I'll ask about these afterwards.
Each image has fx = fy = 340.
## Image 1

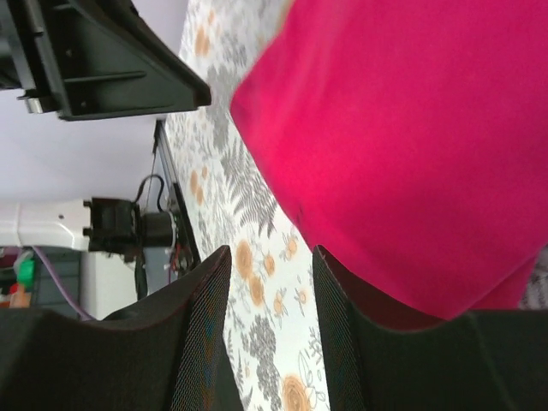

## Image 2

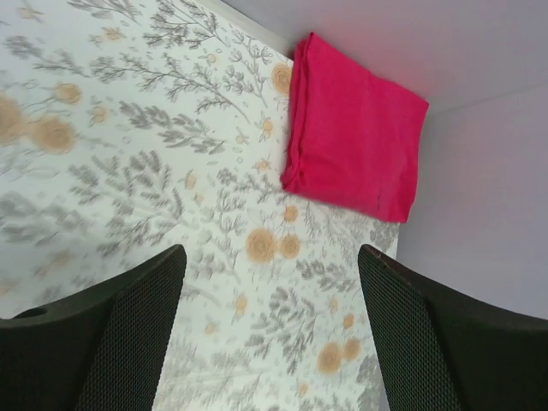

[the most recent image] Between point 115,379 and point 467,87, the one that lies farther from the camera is point 467,87.
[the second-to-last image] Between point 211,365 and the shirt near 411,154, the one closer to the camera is point 211,365.
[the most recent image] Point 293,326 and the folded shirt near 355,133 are 25.3 cm apart.
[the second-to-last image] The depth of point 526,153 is 11.8 cm.
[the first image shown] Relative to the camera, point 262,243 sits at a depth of 32.6 cm.
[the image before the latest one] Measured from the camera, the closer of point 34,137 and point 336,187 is point 336,187.
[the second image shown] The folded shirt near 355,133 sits 42.9 cm from the camera.
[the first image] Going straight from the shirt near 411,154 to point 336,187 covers 4.6 cm.
